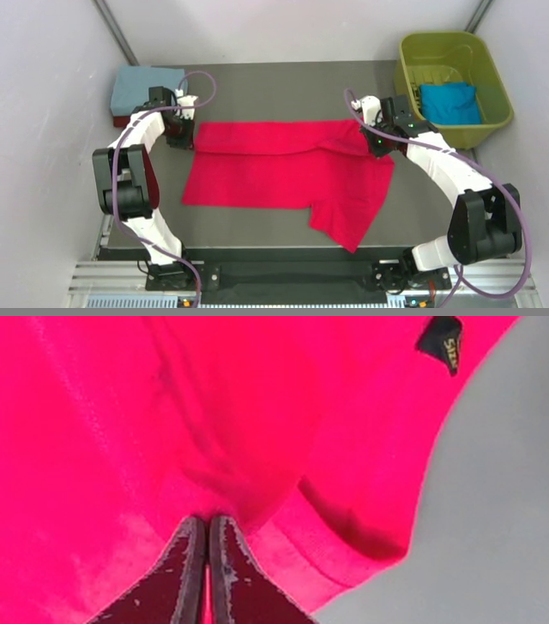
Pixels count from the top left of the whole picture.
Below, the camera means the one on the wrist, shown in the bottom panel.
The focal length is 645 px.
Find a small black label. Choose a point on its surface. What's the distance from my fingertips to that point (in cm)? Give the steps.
Where the fingertips would meet: at (208, 531), depth ≈ 14.9 cm
Small black label: at (444, 341), depth ≈ 22.7 cm
Ahead = object depth − fingertip depth = 22.7 − 14.9 = 7.8 cm
Right of the fingertips ≈ 8.2 cm
Down from the fingertips ≈ -5.7 cm
Distance = √(ahead² + right² + down²) = √(7.8² + 8.2² + (-5.7)²) = 12.7 cm
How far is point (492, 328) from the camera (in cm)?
23.1
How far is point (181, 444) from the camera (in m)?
0.231
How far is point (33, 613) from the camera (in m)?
0.251
